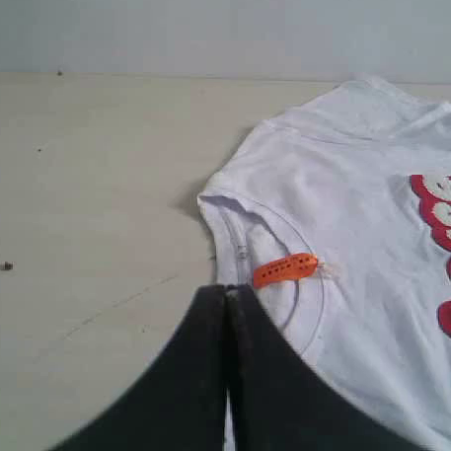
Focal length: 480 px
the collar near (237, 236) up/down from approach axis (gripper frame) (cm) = down: 10.3
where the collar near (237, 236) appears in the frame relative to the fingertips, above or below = above
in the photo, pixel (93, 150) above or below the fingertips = above
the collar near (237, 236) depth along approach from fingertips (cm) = 26.1
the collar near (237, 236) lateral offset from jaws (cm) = right: 1.3
